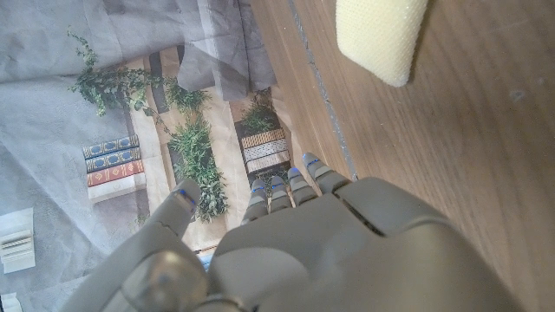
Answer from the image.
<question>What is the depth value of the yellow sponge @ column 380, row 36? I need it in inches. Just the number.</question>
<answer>5.1</answer>
